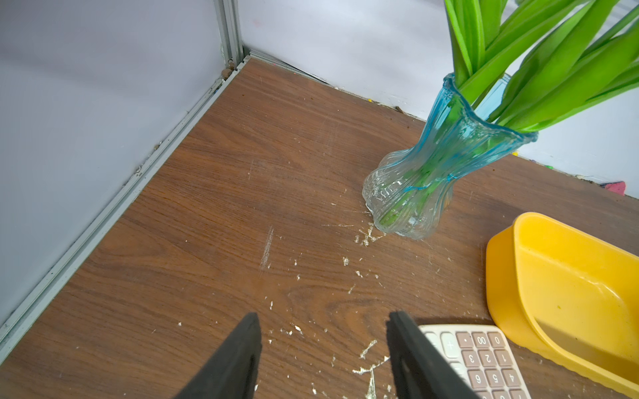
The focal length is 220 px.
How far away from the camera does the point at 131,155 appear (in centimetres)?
32.8

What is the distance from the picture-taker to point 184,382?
0.710ft

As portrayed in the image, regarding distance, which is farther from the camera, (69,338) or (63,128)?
(63,128)

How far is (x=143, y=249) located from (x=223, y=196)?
106 mm

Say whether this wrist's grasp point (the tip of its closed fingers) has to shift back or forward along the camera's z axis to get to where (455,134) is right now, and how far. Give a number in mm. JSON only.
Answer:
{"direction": "forward", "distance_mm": 91}

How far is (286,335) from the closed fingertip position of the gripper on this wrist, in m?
0.183

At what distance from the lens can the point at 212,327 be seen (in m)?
0.240

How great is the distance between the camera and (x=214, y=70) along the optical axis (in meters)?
0.441

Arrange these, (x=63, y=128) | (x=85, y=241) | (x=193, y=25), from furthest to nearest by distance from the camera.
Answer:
(x=193, y=25), (x=85, y=241), (x=63, y=128)

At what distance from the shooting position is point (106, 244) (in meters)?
0.259

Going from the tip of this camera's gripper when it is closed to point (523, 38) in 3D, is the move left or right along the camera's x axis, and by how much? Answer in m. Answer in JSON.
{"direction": "right", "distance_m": 0.125}

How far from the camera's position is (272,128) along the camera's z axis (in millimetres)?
381

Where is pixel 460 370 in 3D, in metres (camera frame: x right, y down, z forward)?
(0.152, 0.177, 0.243)

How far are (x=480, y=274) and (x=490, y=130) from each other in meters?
0.237

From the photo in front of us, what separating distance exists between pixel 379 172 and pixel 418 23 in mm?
255

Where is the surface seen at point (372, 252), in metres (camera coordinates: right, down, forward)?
(0.072, 0.073, 0.310)

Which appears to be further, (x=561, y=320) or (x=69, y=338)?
(x=561, y=320)

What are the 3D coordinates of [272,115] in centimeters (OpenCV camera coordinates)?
(-8.6, -13.5, 39.5)

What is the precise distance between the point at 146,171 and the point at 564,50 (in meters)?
0.475

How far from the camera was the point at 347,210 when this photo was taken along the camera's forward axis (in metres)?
0.334

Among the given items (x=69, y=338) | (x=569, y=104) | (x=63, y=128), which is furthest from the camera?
(x=63, y=128)

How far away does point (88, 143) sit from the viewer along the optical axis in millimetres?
268

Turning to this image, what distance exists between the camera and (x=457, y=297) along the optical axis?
30.0 cm

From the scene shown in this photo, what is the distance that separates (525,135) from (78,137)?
0.441 meters

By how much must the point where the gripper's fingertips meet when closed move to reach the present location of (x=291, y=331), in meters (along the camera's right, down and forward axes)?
(-0.034, 0.091, 0.156)

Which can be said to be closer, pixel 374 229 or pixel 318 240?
pixel 318 240

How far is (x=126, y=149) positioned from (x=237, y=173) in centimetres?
15.8
